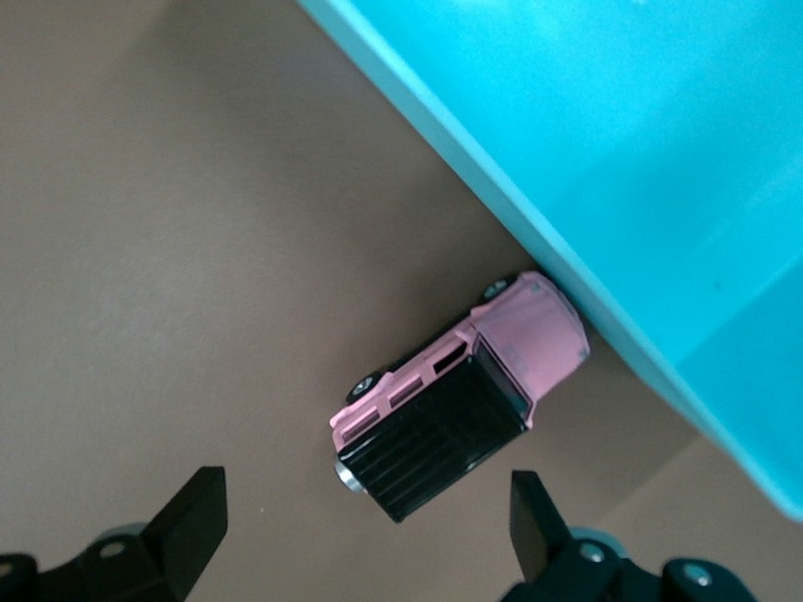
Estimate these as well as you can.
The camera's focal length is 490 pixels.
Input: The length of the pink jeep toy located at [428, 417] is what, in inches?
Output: 5.0 in
